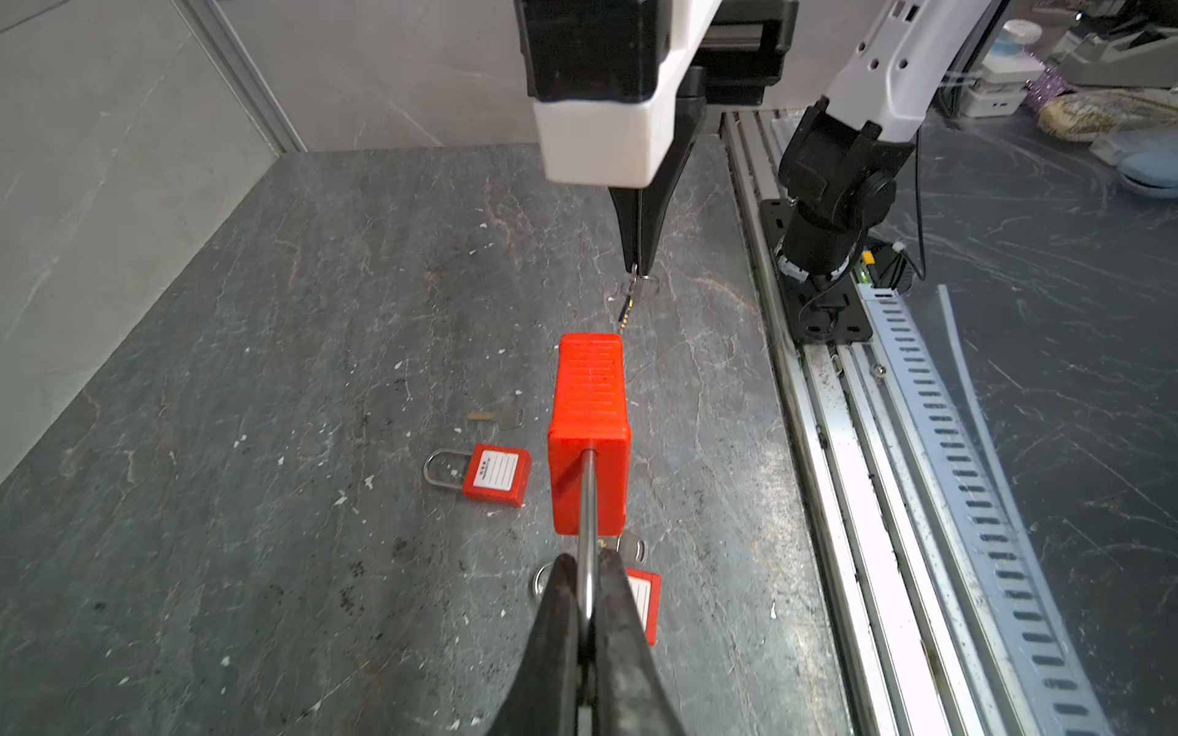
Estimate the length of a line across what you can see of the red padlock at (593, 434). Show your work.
Physical span ≈ 2.0 cm
Edges: (548, 433), (631, 436)
Span in the image = √((631 − 548)² + (436 − 433)²) = 83 px
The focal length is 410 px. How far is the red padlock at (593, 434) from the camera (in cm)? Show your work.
Distance = focal length × physical span ÷ span in the image = 410 × 2.0 ÷ 83 = 9.9 cm
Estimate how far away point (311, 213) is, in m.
0.580
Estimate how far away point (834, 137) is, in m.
0.327
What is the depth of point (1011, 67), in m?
0.535
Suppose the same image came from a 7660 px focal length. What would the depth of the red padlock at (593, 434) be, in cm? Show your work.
Distance = focal length × physical span ÷ span in the image = 7660 × 2.0 ÷ 83 = 184.6 cm
